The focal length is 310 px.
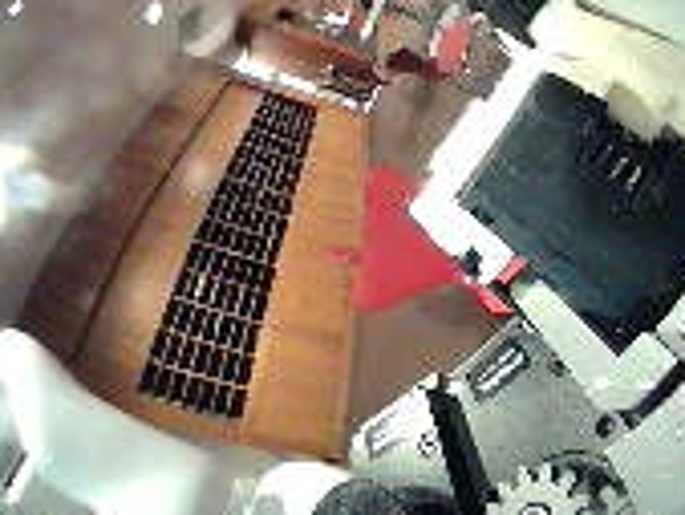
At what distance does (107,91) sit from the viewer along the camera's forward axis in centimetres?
212.3

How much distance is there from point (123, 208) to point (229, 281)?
49.99 inches

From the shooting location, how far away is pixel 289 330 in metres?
2.75

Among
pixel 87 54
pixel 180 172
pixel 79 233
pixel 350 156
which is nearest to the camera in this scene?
pixel 87 54

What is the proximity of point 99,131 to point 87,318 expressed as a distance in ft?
5.62

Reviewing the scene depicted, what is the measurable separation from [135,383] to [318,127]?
139.86 inches

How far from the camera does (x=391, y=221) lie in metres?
0.97

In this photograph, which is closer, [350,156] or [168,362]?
[168,362]

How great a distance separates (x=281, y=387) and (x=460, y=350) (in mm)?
1599

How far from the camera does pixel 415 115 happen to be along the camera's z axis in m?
2.83

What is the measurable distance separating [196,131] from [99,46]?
1585 mm

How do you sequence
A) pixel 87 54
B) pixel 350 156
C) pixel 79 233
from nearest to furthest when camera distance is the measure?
pixel 87 54
pixel 79 233
pixel 350 156

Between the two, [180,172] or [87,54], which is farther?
[180,172]

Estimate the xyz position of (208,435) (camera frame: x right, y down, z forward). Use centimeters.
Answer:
(-100.0, 142.1, 217.7)

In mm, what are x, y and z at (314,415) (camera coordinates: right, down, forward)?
(-230, 1323, 2506)

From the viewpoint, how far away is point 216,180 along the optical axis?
3.11 m

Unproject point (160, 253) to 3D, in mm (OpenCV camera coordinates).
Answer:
(-1655, 30, 2608)

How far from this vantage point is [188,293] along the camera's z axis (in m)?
2.58

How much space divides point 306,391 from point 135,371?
137.4cm

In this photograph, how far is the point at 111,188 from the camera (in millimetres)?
2604

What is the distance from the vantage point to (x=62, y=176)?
6.750 feet

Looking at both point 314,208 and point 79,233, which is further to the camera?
point 314,208

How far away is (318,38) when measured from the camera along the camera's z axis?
3.67 m
